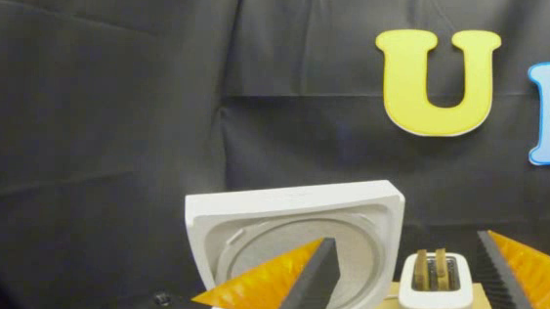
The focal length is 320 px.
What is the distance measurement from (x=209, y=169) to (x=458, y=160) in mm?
749

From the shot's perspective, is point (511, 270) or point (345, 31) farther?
point (345, 31)

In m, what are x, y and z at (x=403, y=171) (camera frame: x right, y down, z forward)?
(0.350, 0.060, 0.808)

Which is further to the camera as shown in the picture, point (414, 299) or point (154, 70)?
point (154, 70)

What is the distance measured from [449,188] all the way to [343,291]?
0.533 m

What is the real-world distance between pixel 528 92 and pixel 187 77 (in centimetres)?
100.5

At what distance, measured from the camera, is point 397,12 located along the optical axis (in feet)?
2.599

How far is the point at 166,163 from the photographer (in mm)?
866

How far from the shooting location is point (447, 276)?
53.8cm

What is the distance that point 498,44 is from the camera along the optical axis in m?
0.647

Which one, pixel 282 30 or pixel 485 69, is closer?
pixel 485 69

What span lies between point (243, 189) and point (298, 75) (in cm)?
44.6

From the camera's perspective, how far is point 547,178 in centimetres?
61.1

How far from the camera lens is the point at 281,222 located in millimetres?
319

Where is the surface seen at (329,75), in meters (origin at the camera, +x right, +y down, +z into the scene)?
(0.157, -0.264, 0.889)

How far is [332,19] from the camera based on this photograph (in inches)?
34.88

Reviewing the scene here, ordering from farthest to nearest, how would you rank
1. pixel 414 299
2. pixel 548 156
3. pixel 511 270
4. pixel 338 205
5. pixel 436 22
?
pixel 436 22 > pixel 548 156 > pixel 414 299 > pixel 338 205 > pixel 511 270

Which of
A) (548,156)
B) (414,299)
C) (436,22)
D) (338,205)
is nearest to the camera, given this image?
(338,205)

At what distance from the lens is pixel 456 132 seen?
0.729m

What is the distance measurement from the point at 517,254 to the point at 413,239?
31.68 inches

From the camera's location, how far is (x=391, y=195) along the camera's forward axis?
13.96 inches

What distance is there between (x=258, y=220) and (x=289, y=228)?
0.040 m

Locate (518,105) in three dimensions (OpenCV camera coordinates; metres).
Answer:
(0.645, -0.136, 0.640)
